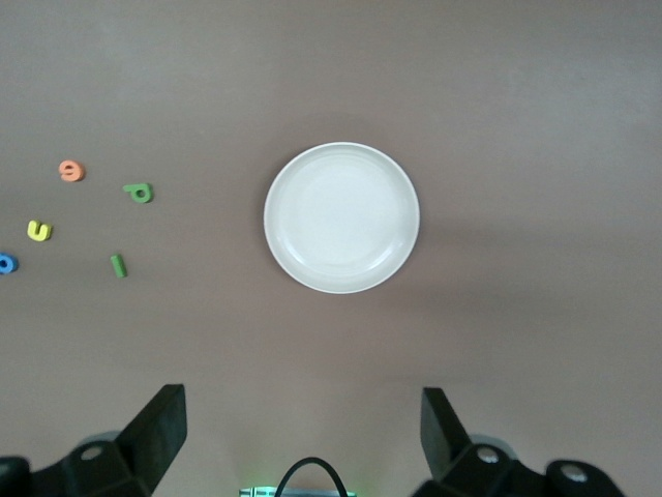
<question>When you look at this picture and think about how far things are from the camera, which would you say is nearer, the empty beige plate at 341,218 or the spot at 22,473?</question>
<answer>Pretty sure it's the spot at 22,473.</answer>
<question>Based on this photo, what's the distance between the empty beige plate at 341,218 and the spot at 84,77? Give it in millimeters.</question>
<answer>About 358 mm.</answer>
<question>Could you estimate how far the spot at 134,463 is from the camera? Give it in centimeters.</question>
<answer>Depth: 11.4 cm.</answer>
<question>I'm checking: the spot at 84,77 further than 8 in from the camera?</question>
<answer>Yes</answer>
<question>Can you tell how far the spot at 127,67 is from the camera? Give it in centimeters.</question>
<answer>The spot at 127,67 sits about 47.7 cm away.</answer>
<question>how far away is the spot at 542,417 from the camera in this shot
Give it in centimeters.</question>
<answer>Depth: 64.1 cm.</answer>
